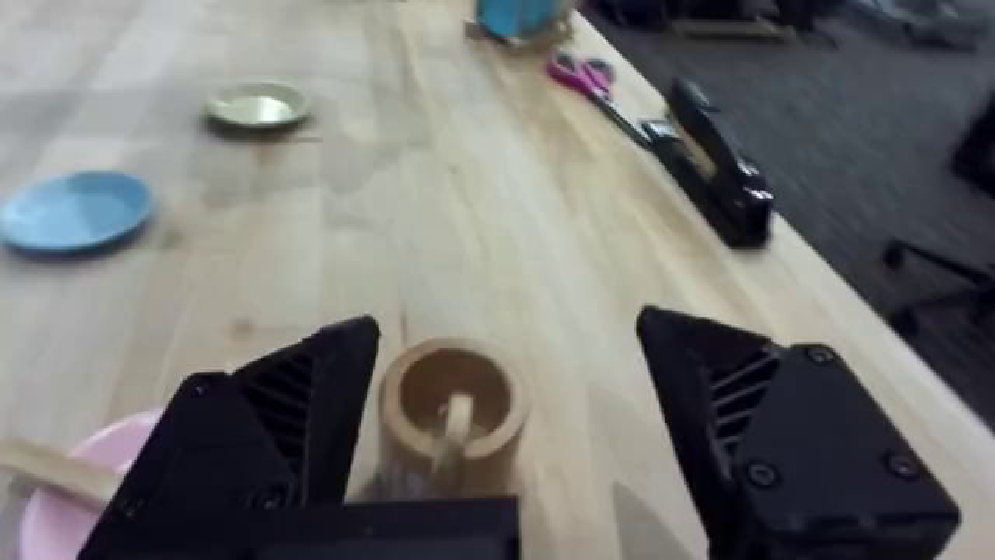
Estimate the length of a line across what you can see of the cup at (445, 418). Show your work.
Physical size ≈ 5.3 cm
Edge pixels: (381, 418), (524, 418)
Size in pixels = 524 - 381 = 143 px
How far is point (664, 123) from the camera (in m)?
0.534
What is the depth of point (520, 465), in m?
0.266
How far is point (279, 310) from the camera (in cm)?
31.6
